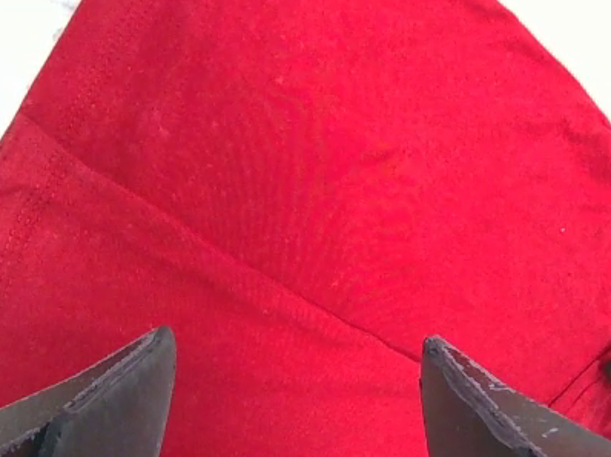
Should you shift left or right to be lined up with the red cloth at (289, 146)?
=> left
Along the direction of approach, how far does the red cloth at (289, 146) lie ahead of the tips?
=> 166 mm
